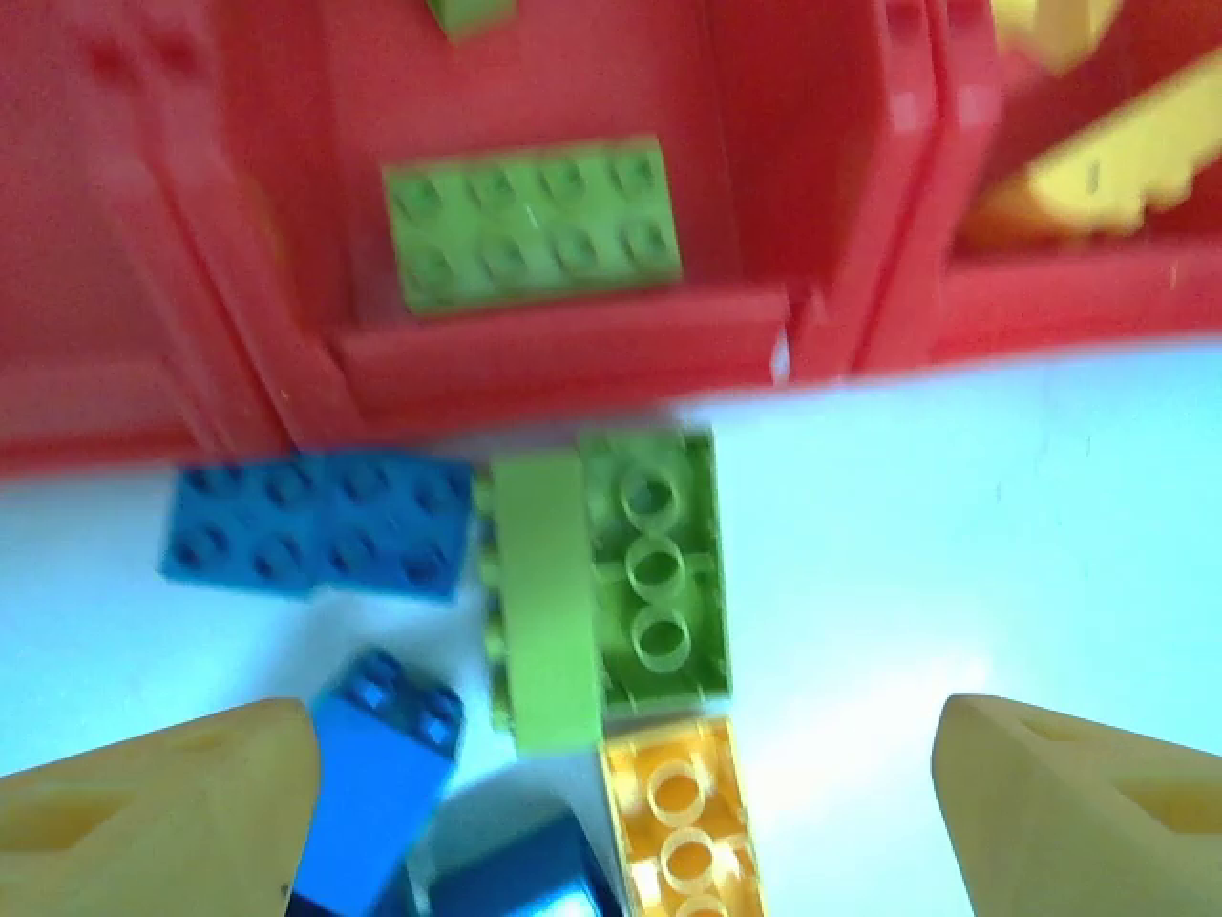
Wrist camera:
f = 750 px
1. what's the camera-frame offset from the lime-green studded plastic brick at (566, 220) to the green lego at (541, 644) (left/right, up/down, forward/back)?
0.2 inches left, 3.7 inches down and 0.4 inches back.
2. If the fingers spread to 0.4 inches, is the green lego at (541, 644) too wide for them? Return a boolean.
True
